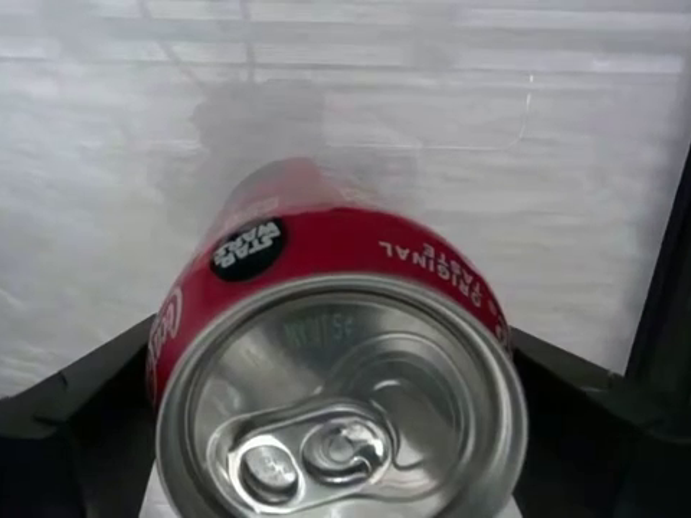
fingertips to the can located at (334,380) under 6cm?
yes
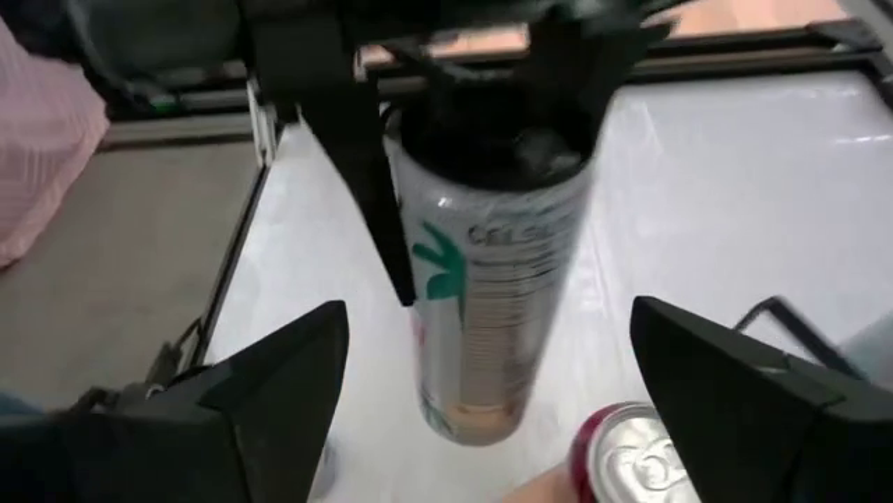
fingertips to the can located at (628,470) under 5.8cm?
no
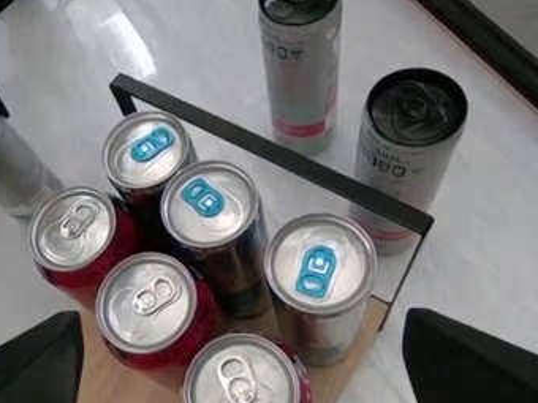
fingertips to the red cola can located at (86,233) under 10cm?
no
